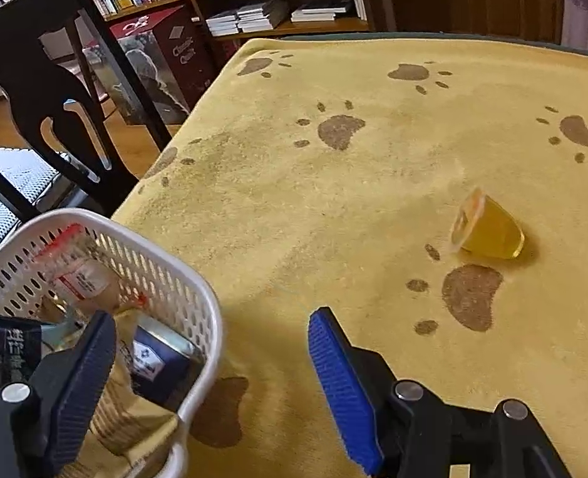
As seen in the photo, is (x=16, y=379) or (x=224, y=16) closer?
(x=16, y=379)

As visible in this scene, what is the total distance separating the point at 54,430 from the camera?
6.0 centimetres

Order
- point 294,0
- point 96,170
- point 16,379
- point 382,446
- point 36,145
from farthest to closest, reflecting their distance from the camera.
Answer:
1. point 294,0
2. point 96,170
3. point 36,145
4. point 16,379
5. point 382,446

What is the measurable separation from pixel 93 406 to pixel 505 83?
1.308 ft

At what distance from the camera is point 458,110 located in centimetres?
30.4

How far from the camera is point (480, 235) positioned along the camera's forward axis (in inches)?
8.10

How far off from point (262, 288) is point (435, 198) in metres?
0.133

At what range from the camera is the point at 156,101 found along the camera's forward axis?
5.772 ft

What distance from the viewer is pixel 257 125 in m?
0.334

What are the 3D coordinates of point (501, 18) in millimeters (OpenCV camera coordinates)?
(954, -895, 1284)

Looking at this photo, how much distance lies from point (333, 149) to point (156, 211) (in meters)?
0.149

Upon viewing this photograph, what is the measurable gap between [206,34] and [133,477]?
1.931m

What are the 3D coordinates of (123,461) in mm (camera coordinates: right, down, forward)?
(-66, 95, 130)

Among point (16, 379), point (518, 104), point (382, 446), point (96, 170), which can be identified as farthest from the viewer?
point (96, 170)

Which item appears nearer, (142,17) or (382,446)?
(382,446)

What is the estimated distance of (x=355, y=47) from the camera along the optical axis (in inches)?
15.42

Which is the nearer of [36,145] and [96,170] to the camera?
[36,145]

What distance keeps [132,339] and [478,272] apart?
20.4 cm

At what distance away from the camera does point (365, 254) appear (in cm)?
24.3

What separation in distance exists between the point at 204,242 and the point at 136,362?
4.00 inches

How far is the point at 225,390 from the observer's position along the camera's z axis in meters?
0.204

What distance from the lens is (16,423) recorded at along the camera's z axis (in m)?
0.056

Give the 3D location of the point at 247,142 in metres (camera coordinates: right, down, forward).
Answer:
(-0.039, -0.083, 0.323)
